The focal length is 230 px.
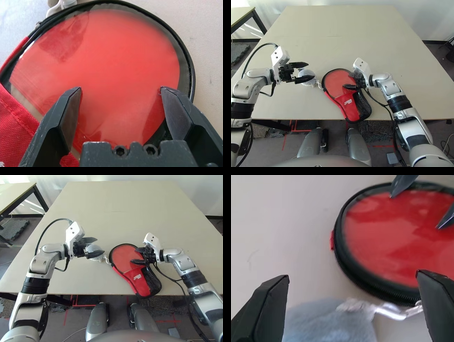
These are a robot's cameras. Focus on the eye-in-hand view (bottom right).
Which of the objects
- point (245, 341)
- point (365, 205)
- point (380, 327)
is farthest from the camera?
point (365, 205)

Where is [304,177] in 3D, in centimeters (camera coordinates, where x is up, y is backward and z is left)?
(13.4, -37.5, 6.3)

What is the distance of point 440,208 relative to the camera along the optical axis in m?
0.293

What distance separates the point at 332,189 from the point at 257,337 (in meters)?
0.311

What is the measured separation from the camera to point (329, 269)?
26.3cm

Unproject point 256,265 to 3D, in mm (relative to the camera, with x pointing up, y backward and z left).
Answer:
(-8, -268, 103)

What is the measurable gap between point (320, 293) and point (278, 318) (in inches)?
5.54

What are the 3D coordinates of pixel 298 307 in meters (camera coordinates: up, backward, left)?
(-0.050, -0.226, 0.045)

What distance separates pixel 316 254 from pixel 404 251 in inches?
4.09

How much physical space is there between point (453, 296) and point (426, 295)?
0.022 metres

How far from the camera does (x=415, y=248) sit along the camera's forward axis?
10.06 inches

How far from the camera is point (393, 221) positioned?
0.285 meters

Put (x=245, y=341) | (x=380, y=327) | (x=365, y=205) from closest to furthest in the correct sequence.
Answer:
(x=245, y=341)
(x=380, y=327)
(x=365, y=205)

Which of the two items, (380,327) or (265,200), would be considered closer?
(380,327)

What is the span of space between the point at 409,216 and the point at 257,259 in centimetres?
19.8

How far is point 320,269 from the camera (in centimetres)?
26.3

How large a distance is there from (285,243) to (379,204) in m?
0.133

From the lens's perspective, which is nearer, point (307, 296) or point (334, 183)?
point (307, 296)

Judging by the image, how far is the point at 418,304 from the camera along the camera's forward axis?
0.220m

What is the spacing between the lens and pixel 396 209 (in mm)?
297

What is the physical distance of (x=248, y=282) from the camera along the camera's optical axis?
0.253m

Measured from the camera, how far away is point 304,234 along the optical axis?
298 millimetres

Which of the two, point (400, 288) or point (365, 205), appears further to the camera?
point (365, 205)
